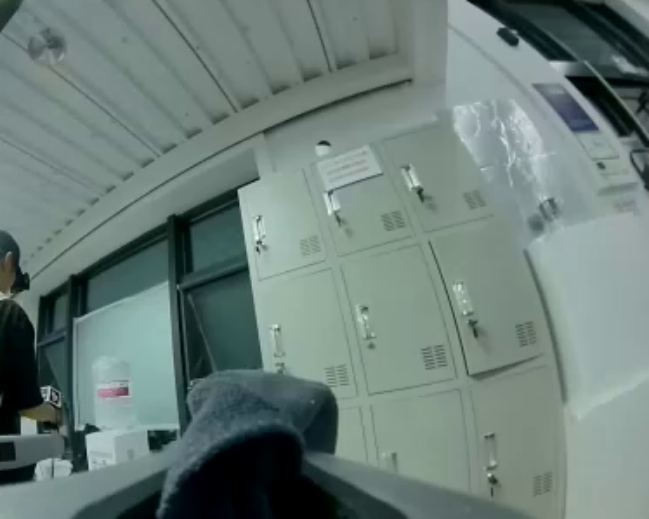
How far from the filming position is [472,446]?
2.095ft

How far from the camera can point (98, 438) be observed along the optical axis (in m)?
0.91

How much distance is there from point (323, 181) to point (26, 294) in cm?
425.9

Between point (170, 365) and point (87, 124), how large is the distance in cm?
199.1

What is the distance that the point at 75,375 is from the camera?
1837 mm

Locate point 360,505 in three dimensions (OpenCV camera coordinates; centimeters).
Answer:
(1.5, 6.9, 5.8)

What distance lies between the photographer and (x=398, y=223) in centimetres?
93.1

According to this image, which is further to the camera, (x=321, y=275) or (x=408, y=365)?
(x=321, y=275)

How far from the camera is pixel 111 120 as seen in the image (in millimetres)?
1440

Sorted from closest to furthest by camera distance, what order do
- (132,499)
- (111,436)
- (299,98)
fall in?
(132,499) < (111,436) < (299,98)

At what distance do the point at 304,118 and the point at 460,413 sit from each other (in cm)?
191.8

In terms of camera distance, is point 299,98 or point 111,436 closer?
point 111,436

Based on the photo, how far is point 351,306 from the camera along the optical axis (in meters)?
0.85

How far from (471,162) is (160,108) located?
6.232 ft

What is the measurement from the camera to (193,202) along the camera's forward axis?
2087mm

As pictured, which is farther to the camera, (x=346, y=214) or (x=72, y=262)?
(x=72, y=262)

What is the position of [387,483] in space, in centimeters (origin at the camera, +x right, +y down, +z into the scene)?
(2.5, 6.9, 6.7)

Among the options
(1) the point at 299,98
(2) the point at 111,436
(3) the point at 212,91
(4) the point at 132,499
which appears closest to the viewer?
(4) the point at 132,499

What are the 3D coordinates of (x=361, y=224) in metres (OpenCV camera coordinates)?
(0.130, -0.121, 0.952)

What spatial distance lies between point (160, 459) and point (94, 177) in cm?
267.3

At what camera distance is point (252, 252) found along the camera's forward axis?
996mm

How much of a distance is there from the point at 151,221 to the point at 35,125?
127.3 cm

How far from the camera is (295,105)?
180.9 centimetres
